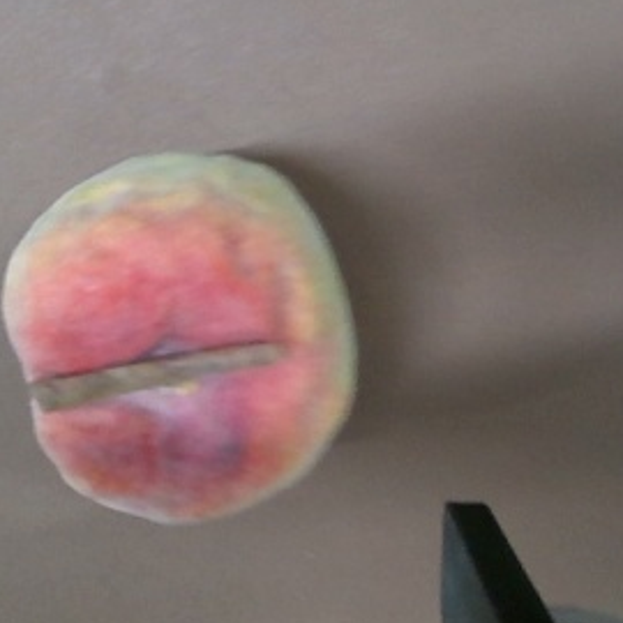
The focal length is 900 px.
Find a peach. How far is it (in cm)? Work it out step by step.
Position in the image: (181, 331)
Opposite edges: (133, 160), (233, 513)
Apparent size = sqrt((233 - 133)**2 + (513 - 160)**2) = 367 px
Real size ~ 7.7 cm
Depth = focal length * real size / apparent size = 900 * 7.7 / 367 = 18.9 cm
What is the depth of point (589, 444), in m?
0.221
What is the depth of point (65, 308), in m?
0.177
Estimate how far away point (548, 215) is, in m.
0.217
